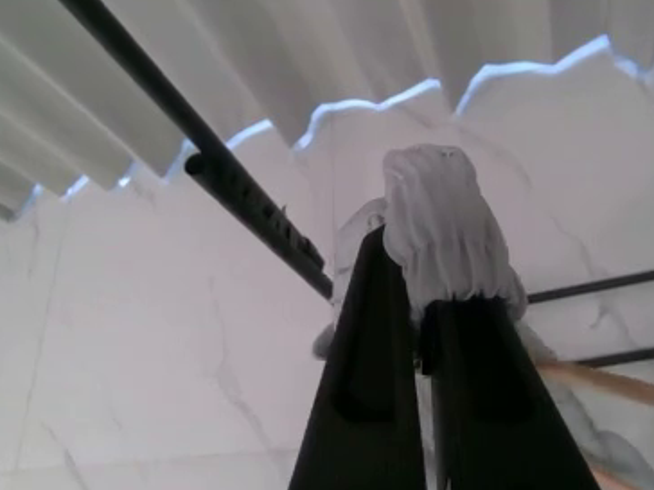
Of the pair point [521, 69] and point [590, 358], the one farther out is point [521, 69].
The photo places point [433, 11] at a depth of 114.7 centimeters.
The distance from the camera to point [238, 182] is 58.3 centimeters.
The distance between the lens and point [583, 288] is 108.3 centimeters.
